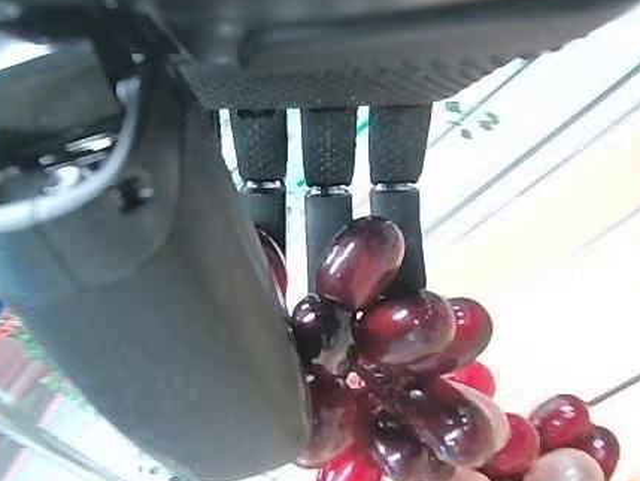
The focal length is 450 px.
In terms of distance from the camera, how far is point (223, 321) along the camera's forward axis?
67 mm

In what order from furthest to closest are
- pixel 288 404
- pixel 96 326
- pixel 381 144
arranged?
pixel 381 144 > pixel 288 404 > pixel 96 326

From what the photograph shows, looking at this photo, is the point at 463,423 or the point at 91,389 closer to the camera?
the point at 91,389

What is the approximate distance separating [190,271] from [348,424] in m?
0.073

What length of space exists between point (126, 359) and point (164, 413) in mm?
14

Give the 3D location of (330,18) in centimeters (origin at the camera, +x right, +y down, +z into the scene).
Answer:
(0.1, -2.6, 5.3)

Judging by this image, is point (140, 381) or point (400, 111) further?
point (400, 111)

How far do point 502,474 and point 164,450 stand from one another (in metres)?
0.102

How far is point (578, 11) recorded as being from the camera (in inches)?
2.16

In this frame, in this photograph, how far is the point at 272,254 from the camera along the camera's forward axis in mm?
113

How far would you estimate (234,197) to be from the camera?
0.068m

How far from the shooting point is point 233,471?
0.088 metres

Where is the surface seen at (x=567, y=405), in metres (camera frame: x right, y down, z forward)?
(0.080, 0.054, 0.156)

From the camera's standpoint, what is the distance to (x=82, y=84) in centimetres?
5.0

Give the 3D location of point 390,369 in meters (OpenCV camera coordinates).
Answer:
(0.017, 0.032, 0.116)

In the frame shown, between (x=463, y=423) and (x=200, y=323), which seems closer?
(x=200, y=323)

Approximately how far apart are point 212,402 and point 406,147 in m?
0.084

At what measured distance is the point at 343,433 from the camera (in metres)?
0.113

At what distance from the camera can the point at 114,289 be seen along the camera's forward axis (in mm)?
55

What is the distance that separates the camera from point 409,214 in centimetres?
13.3

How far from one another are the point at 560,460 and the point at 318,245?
9.1 cm

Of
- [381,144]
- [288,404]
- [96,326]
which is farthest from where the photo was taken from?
[381,144]
